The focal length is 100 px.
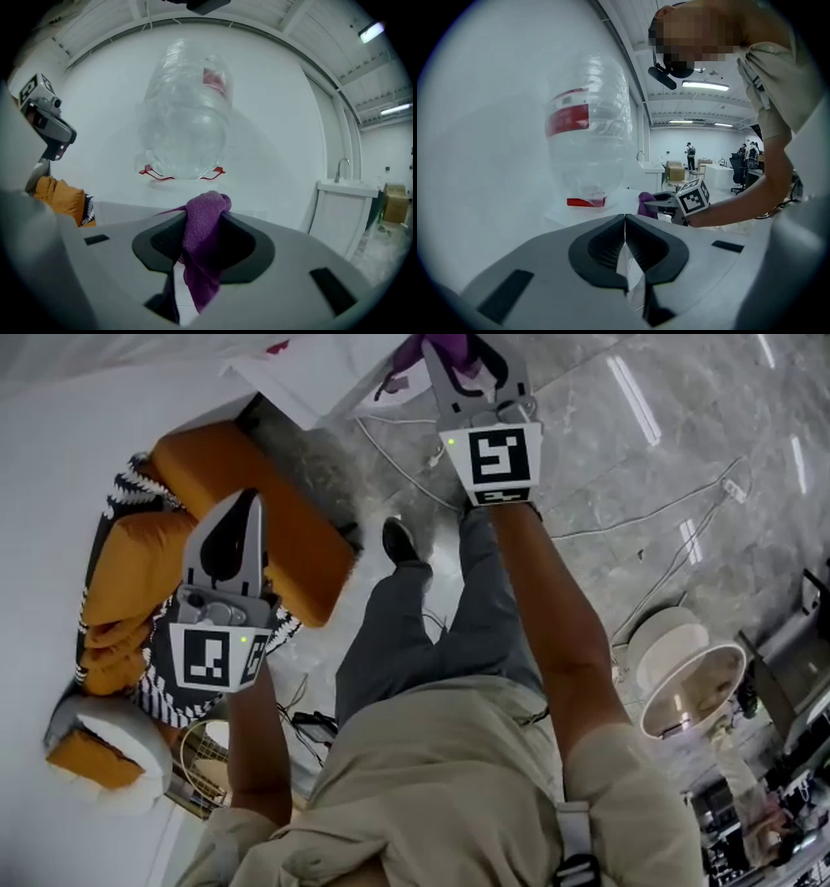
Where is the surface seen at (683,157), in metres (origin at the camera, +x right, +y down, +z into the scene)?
(2.764, -0.362, 4.024)

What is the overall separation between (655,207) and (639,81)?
99.62 inches

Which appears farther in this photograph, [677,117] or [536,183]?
[677,117]

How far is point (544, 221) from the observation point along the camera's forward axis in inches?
9.77

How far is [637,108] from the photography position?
109.55 inches

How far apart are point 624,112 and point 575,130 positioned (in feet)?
0.457

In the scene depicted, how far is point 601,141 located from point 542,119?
280 mm

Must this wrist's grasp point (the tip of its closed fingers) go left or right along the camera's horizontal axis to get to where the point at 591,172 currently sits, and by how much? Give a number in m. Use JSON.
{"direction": "left", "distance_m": 0.080}

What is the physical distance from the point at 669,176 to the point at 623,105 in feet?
10.813

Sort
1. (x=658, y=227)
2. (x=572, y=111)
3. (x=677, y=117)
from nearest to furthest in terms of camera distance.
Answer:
(x=658, y=227), (x=572, y=111), (x=677, y=117)

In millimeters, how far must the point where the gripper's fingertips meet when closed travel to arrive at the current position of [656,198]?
259

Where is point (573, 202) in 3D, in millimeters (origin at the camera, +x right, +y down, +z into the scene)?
(-136, 100, 241)

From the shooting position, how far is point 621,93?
23.8cm

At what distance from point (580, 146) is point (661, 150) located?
14.676 feet

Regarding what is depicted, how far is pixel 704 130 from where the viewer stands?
12.195 ft

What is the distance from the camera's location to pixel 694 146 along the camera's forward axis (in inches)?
153.51

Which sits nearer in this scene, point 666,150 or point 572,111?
point 572,111

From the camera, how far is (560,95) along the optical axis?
0.182 m

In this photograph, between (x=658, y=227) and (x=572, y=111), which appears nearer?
(x=658, y=227)

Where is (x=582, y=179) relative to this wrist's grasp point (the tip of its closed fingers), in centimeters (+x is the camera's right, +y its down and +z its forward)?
(-10.3, -2.1, 10.6)

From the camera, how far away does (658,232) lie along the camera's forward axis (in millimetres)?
66

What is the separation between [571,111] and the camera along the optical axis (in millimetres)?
184

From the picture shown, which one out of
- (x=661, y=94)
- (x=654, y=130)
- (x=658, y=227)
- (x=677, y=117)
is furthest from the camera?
(x=654, y=130)

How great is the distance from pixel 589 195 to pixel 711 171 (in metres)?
3.433

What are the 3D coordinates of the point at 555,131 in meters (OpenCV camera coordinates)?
(-0.158, -0.079, 0.196)

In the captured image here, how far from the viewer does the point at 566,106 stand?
0.183 m

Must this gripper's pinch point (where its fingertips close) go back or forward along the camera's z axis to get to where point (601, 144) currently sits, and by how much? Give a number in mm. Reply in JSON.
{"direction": "forward", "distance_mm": 103}
